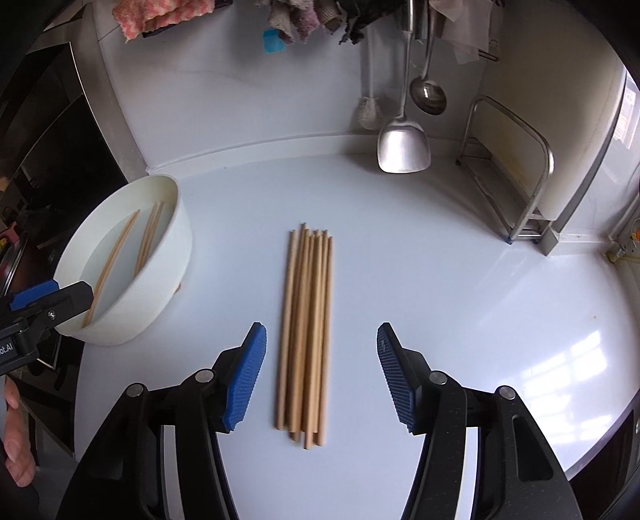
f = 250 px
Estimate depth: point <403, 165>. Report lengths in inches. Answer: That's 14.3 in.
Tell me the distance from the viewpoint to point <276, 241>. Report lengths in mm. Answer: 319 mm, roughly.
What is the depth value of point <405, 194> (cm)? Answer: Approximately 35.7 cm.
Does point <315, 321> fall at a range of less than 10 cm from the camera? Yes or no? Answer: no
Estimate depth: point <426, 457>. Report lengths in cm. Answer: 4.4 cm from the camera.
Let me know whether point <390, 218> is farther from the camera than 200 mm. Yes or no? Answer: yes
